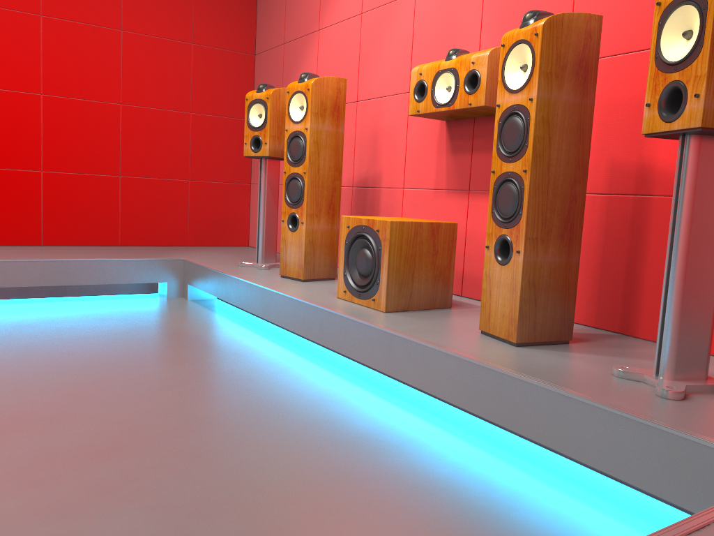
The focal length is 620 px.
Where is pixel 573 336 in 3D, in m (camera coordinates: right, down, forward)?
(0.76, 0.24, 2.17)

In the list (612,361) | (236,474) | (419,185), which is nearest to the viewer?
(236,474)

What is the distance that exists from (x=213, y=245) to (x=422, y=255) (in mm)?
2738

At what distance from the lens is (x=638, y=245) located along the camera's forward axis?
218cm

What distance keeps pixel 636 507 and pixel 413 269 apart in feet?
4.02

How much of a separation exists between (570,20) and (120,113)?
3402mm

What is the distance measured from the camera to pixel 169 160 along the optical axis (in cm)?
457

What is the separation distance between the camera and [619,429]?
1.37m

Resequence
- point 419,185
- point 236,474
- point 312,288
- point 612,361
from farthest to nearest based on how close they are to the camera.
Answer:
point 419,185
point 312,288
point 612,361
point 236,474

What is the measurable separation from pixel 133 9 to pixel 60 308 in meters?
2.21

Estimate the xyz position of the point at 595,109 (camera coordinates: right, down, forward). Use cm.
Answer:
(89, -59, 231)

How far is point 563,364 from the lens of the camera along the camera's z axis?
176 cm

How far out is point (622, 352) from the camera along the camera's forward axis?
6.40ft

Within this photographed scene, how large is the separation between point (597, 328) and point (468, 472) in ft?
3.28

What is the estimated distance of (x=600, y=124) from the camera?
229 centimetres

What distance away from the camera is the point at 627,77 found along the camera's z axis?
2202 mm

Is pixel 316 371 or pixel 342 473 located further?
pixel 316 371

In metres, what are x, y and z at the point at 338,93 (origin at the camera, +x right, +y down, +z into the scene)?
(-0.09, -0.89, 3.15)

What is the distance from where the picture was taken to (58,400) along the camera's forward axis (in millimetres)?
1966

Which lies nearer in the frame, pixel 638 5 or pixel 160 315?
pixel 638 5

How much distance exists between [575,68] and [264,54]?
10.7 feet

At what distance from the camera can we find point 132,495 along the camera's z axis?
139 centimetres
